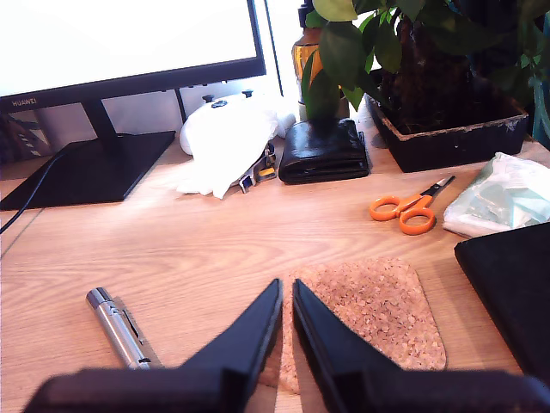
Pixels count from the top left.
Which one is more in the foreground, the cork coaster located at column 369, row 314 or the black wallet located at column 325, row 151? Closer: the cork coaster
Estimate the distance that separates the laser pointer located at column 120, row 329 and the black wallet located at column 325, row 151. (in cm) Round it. About 27 cm, straight-line.
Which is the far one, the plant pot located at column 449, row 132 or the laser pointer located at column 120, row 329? The farther one is the plant pot.
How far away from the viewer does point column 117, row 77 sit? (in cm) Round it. The camera is 41 cm from point column 117, row 77.
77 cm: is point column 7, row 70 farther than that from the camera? no
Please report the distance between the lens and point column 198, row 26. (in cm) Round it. Around 37 cm.
